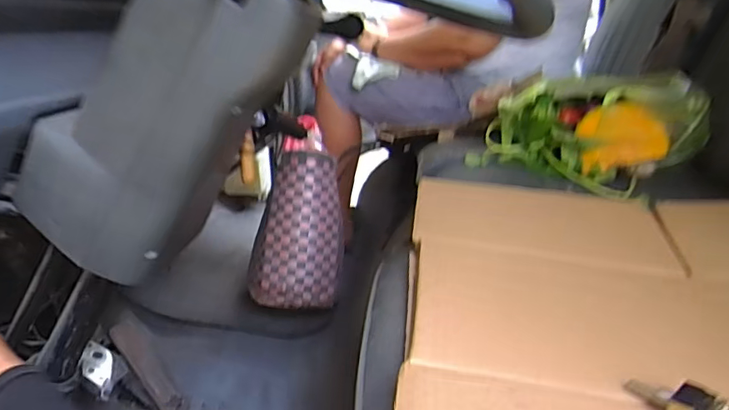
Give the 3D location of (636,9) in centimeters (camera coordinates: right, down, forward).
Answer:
(63.5, -45.6, 119.1)

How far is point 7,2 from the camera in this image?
356 millimetres

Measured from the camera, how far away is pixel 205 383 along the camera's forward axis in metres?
0.86

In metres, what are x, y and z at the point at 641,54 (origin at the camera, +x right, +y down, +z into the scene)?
(0.580, -0.316, 1.070)

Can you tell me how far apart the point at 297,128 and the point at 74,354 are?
38.1 cm

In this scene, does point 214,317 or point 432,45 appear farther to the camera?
point 432,45

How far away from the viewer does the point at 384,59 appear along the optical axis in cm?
122.9

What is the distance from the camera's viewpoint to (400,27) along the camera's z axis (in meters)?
1.26

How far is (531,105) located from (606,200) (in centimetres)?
16.9

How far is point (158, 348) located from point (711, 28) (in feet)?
3.66

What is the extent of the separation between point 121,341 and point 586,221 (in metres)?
0.72

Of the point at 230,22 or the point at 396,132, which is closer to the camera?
the point at 230,22

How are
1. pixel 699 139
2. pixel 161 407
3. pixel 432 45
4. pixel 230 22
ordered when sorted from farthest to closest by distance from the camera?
pixel 432 45, pixel 161 407, pixel 699 139, pixel 230 22

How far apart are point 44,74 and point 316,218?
58.0 cm

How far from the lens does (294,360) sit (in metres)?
0.92

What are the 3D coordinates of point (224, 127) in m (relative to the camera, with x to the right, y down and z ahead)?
(-0.112, -0.061, 0.394)

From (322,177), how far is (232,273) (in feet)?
1.24

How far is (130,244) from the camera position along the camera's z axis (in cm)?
40.8

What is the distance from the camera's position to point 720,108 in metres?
0.80

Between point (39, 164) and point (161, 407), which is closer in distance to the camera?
point (39, 164)

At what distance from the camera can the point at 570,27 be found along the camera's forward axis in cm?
108.7

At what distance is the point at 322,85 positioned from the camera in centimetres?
131.1

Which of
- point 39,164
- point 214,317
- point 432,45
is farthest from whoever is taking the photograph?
point 432,45
